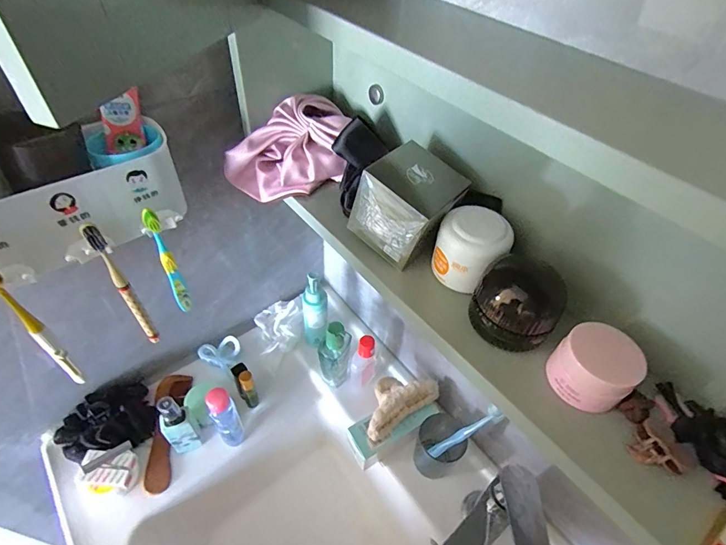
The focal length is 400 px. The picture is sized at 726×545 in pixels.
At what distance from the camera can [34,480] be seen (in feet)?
2.00

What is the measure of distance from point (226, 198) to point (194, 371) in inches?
11.78

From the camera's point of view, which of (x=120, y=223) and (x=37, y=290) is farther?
(x=37, y=290)

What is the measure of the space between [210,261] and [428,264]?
35.5cm

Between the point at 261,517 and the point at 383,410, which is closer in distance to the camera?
the point at 383,410

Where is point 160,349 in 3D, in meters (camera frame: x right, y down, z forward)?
(-0.306, 0.117, 0.608)

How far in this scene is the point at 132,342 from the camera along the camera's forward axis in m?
0.57

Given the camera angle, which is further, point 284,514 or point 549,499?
point 284,514

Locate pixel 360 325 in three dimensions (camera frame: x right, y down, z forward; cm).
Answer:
(-0.5, 9.6, 72.5)

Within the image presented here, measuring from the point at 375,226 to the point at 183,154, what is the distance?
10.36 inches

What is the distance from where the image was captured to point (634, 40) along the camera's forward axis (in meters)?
0.24

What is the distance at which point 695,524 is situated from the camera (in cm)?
24.8

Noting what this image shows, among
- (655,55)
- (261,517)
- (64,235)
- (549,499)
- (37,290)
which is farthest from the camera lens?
(261,517)

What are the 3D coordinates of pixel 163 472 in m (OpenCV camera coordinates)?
(-0.271, 0.271, 0.545)

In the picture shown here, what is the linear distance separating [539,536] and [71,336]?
582mm

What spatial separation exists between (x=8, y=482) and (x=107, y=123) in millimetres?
562

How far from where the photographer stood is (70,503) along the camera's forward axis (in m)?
0.51

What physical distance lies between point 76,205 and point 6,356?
25.6 centimetres

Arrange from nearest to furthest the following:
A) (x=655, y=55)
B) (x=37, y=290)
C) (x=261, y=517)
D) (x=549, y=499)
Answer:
(x=655, y=55) < (x=37, y=290) < (x=549, y=499) < (x=261, y=517)

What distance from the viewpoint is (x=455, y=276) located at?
0.33m

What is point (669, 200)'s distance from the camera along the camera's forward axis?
177 millimetres

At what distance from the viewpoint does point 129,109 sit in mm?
372

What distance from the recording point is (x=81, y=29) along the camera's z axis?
34.3 centimetres
